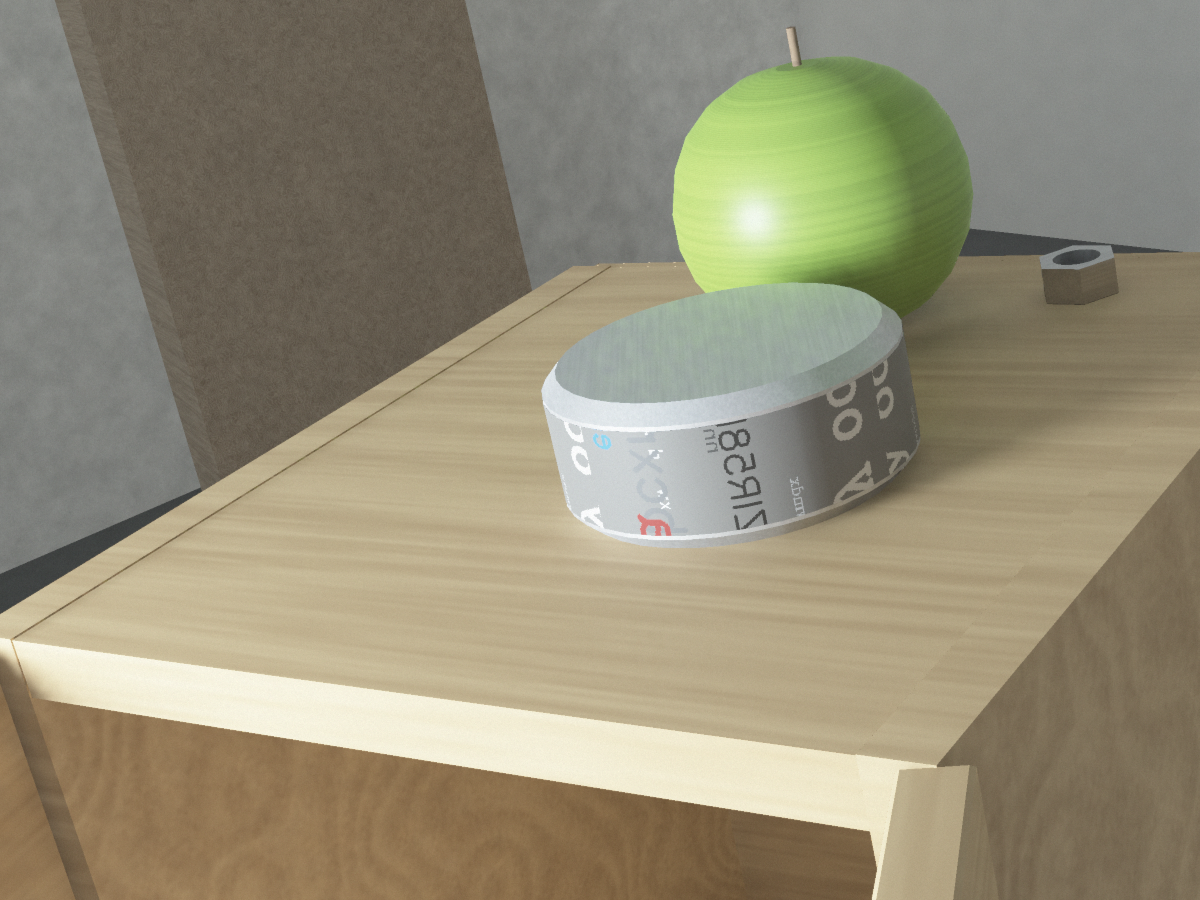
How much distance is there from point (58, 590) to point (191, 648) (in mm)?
66

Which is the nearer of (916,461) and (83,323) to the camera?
(916,461)

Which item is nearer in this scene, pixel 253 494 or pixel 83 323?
pixel 253 494

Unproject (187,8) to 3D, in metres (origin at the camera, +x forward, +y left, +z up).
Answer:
(2.891, 0.570, 0.610)

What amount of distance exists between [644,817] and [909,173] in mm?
278

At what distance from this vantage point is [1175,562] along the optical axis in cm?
44.6

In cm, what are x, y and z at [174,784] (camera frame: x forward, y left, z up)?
(54.2, 11.0, -8.7)

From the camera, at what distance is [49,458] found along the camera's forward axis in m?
4.250

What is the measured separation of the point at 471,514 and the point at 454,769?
14.9 centimetres

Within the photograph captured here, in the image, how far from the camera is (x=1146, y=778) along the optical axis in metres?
0.436

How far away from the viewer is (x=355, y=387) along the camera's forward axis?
10.273ft

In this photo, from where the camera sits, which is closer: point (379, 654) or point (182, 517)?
point (379, 654)

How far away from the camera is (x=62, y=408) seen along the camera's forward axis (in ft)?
13.940

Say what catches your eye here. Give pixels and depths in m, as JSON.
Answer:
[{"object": "can", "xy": [733, 414], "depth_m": 0.446}]

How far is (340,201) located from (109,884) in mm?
2585

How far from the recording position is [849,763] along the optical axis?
367 mm

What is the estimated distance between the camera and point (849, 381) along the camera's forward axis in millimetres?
453

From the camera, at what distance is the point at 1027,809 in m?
0.388
